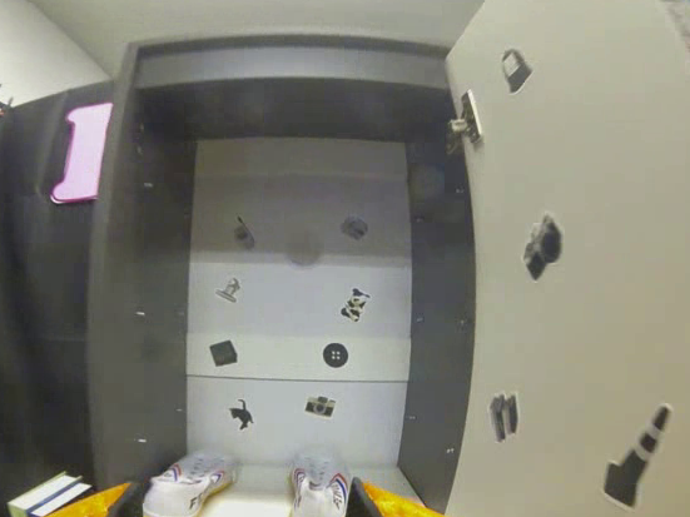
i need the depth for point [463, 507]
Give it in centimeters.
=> 33.5
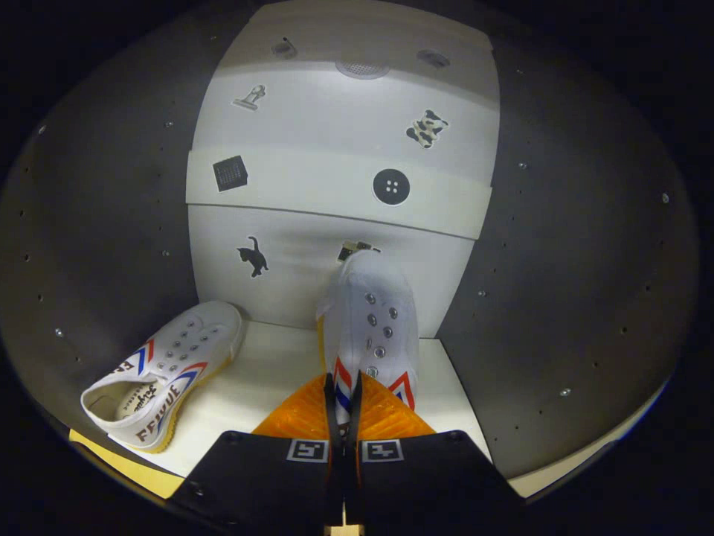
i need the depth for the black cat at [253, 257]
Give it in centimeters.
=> 25.8
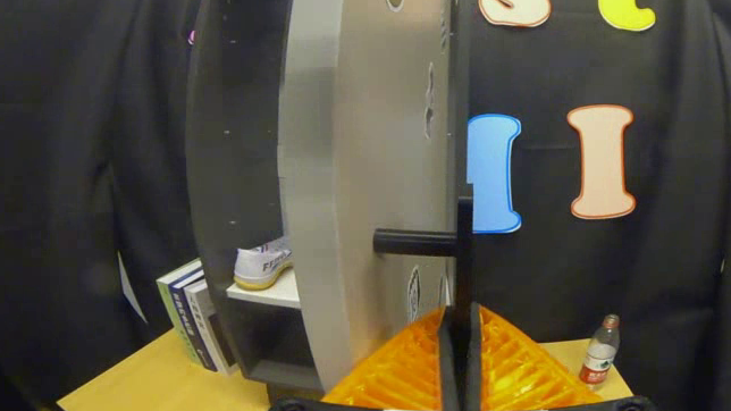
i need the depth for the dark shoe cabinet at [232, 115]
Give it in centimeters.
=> 55.1
